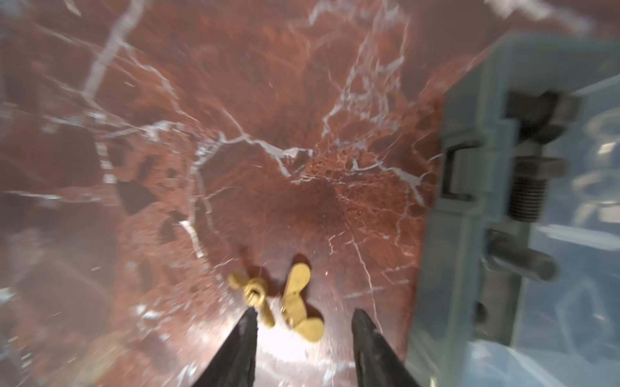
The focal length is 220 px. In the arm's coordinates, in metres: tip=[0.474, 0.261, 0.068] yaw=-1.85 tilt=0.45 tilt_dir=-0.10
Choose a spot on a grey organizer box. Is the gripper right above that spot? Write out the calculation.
Grey organizer box: pixel (530, 63)
Going straight down, the gripper lands at: (306, 276)
Error right in the image ≈ 0.099 m
Error up in the image ≈ 0.103 m
Image right, in the arm's axes = (cos(yaw), sin(yaw)) = (cos(-1.85), sin(-1.85)) = (-0.276, -0.961)
Image up, in the arm's axes = (-sin(yaw), cos(yaw)) = (0.961, -0.276)
Move = error right × image right + error up × image up = 0.099 × (-0.276, -0.961) + 0.103 × (0.961, -0.276) = (0.072, -0.124) m
Goal = tip + move = (0.474, 0.261) + (0.072, -0.124) = (0.546, 0.137) m
Distance to move = √(0.072² + (-0.124)²) = 0.143 m
Lined up (within 0.02 m)? 0.143 ≥ 0.02, so no
